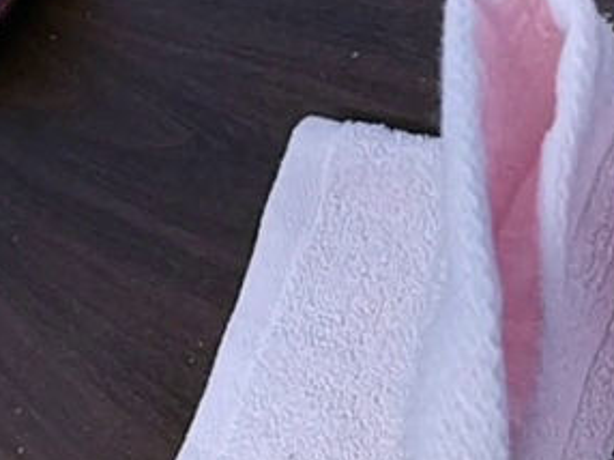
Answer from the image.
What's the depth to the spot at <144, 375> (millimeters)?
251
What's the distance to the spot at <258, 345> from the camera position (millimeters)?
229
Is the spot at <323, 80> more in the foreground than the spot at <37, 252>? Return a boolean.
true
Looking at this photo, what's the depth of the spot at <385, 65> (millimeters)?
248
